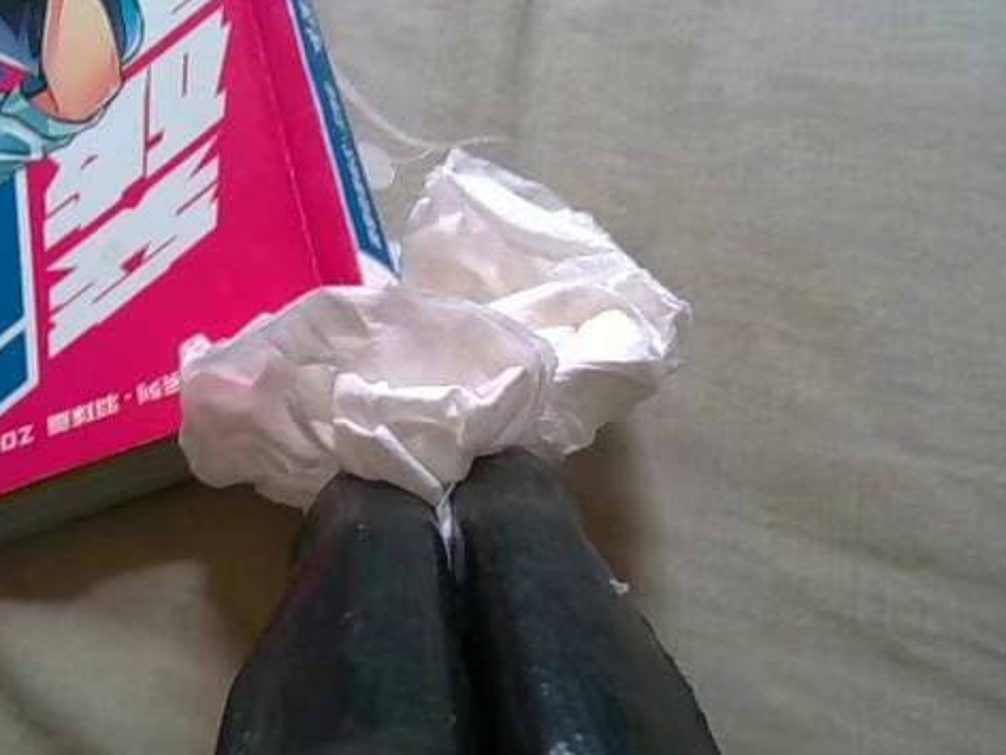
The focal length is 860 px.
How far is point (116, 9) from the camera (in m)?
0.14
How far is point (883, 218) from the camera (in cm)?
12.0
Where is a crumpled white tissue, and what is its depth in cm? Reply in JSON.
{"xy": [423, 361], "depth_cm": 10.2}
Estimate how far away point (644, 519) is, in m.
0.11
